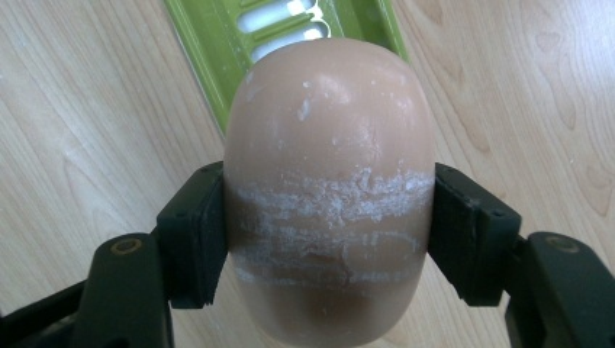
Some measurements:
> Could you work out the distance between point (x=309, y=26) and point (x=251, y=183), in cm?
About 11.2cm.
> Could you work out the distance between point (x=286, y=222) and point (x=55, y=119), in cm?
About 16.4cm.
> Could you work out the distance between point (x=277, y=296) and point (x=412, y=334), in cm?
About 16.9cm.
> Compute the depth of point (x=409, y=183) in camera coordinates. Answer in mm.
Roughly 72mm.
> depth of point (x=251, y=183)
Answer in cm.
7.2cm from the camera.
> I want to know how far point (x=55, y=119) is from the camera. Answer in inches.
It's 6.5in away.
